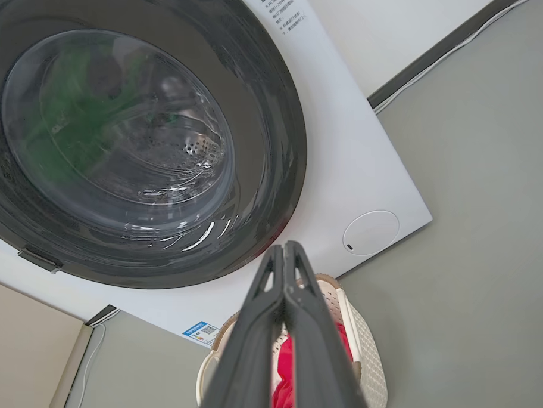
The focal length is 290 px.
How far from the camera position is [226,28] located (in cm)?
31.5

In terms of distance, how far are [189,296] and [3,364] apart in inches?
45.88

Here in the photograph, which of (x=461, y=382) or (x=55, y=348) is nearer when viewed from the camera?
(x=461, y=382)

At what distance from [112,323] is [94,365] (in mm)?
187

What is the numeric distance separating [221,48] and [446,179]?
522mm

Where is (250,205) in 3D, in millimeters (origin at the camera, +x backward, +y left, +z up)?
(-440, 31, -2)

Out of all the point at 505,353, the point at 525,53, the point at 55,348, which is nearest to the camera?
the point at 505,353

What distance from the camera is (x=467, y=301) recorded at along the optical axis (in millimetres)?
427

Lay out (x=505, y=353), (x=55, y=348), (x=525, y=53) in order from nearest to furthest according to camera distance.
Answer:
(x=505, y=353), (x=525, y=53), (x=55, y=348)

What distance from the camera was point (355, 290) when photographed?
0.579 meters

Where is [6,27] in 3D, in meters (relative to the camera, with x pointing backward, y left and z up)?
(-0.301, 0.270, 0.180)

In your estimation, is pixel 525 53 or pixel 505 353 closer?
pixel 505 353

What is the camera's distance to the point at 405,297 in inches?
19.63

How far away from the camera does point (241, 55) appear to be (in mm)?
331

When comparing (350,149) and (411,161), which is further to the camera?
(411,161)

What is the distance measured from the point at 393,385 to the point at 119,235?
50.1 centimetres

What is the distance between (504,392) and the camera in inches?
12.92

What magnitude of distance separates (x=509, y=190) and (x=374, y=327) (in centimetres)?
34.2

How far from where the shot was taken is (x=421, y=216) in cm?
53.5

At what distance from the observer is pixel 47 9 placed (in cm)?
30.2

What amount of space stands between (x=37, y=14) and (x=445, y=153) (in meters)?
0.730

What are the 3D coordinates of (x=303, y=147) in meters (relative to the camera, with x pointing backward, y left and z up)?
(-0.395, -0.043, 0.076)

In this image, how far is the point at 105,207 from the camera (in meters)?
0.473
